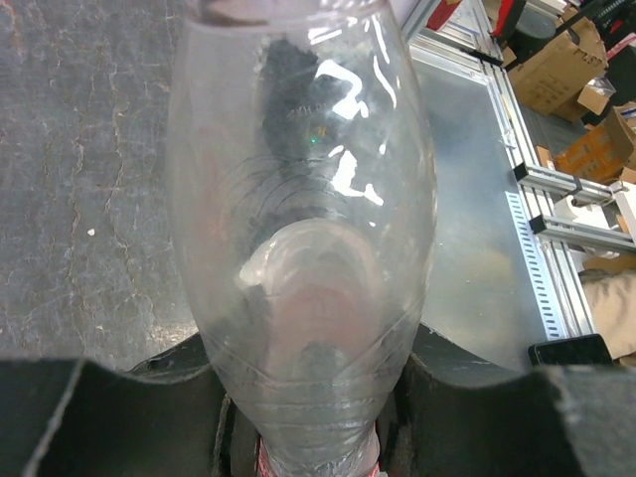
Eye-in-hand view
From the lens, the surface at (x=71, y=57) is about 47 centimeters away.
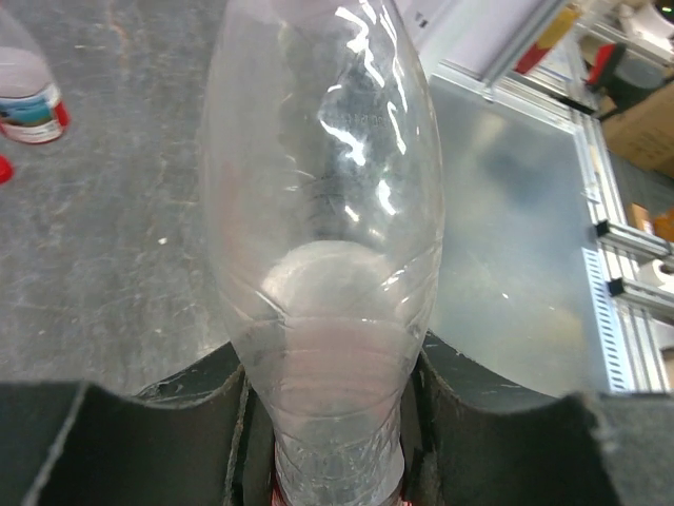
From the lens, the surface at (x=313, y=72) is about 7 centimeters away.
